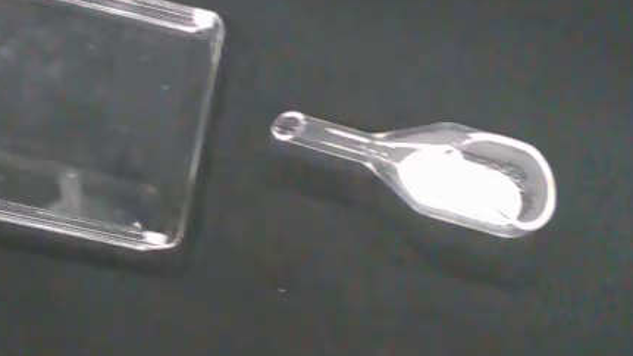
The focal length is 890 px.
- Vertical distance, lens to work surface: 31 cm
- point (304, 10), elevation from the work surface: 0 cm
